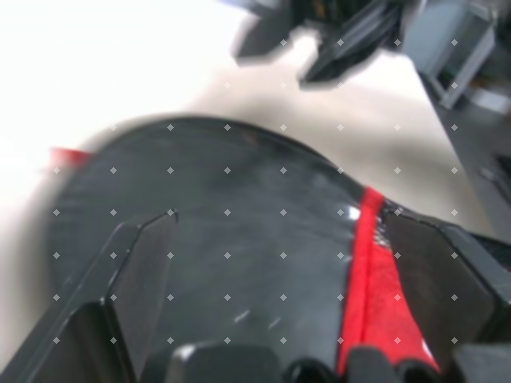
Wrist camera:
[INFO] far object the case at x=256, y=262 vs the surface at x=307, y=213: surface at x=307, y=213
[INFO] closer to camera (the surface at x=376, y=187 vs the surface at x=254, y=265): surface at x=254, y=265
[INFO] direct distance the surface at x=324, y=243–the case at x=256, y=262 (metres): 0.049
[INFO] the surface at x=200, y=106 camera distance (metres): 0.292
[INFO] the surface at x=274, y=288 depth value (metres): 0.169
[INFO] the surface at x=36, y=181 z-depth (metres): 0.180
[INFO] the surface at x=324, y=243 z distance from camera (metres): 0.201
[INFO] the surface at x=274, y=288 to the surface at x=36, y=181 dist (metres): 0.148
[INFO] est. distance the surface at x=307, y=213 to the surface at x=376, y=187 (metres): 0.075
